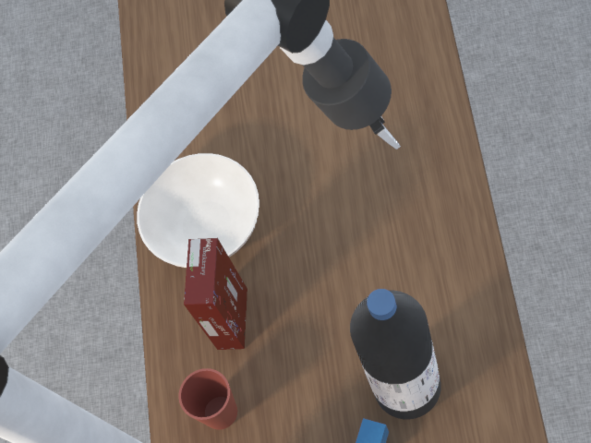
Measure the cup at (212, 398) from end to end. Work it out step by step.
True size ~ 8.1 cm
Edge pixels: (182, 383), (236, 410)
Size in the image = sqrt((236 - 182)**2 + (410 - 383)**2) = 60 px
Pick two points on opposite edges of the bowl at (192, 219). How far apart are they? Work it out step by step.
True size ~ 17.4 cm
Edge pixels: (158, 258), (241, 166)
Size in the image = sqrt((241 - 158)**2 + (258 - 166)**2) = 124 px
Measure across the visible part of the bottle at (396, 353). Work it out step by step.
True size ~ 8.3 cm
Edge pixels: (362, 365), (431, 342)
Size in the image = sqrt((431 - 362)**2 + (365 - 342)**2) = 73 px
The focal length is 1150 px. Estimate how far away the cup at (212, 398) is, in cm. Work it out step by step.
Distance = focal length * true size / size in the image = 1150 * 8.1 / 60 = 155.2 cm
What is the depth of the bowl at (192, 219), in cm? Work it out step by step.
Distance = focal length * true size / size in the image = 1150 * 17.4 / 124 = 161.4 cm
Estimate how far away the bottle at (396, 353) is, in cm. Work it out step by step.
Distance = focal length * true size / size in the image = 1150 * 8.3 / 73 = 130.8 cm
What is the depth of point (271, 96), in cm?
172.4
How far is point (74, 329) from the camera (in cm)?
262.5
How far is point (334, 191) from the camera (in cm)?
163.8
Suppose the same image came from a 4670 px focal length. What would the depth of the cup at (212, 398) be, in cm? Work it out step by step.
Distance = focal length * true size / size in the image = 4670 * 8.1 / 60 = 630.5 cm
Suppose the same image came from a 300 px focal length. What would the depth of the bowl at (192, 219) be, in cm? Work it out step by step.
Distance = focal length * true size / size in the image = 300 * 17.4 / 124 = 42.1 cm
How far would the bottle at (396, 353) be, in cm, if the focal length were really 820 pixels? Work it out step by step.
Distance = focal length * true size / size in the image = 820 * 8.3 / 73 = 93.2 cm
